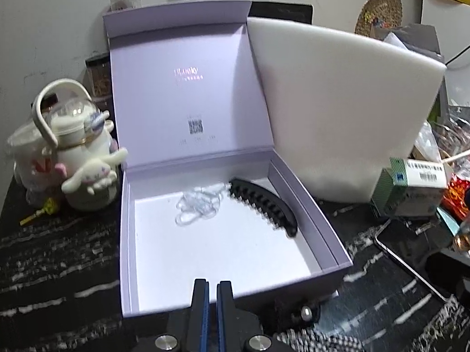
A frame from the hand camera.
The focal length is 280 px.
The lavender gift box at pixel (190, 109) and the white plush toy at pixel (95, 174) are 16.2 cm apart.
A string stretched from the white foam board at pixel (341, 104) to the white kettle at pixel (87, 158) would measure 33.4 cm.
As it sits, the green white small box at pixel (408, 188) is 8.8 cm tall.
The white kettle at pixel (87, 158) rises 16.1 cm from the work surface.
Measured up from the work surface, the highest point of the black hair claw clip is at 2.2 cm.
